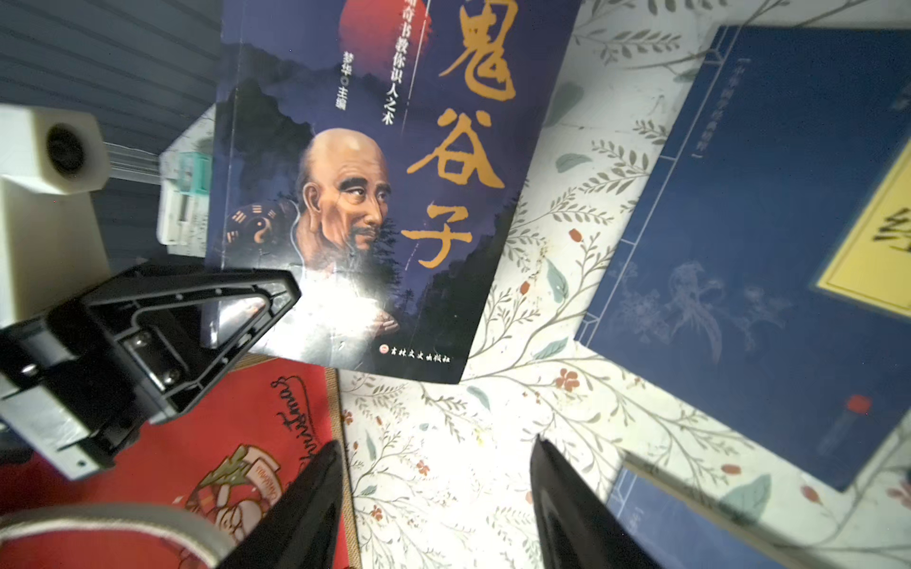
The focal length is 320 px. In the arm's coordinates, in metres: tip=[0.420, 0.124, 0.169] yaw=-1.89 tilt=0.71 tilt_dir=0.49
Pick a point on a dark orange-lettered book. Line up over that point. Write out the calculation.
Dark orange-lettered book: pixel (376, 197)
Spot straight below the gripper: (563, 355)
Gap right in the picture ≈ -0.063 m
Gap up in the picture ≈ 0.089 m
Picture right, in the arm's axes = (cos(yaw), sin(yaw)) = (cos(-1.89), sin(-1.89)) = (-0.314, -0.949)
Picture up, in the arm's axes = (-sin(yaw), cos(yaw)) = (0.949, -0.314)
Move = gap right * picture right + gap up * picture up = -0.063 * (-0.314, -0.949) + 0.089 * (0.949, -0.314) = (0.104, 0.032) m
New position = tip + move = (0.420, 0.124) + (0.104, 0.032) = (0.524, 0.156) m
Distance to move = sqrt(0.104^2 + 0.032^2) = 0.109 m
Lined up before moving (within 0.02 m)? 0.109 >= 0.02, so no
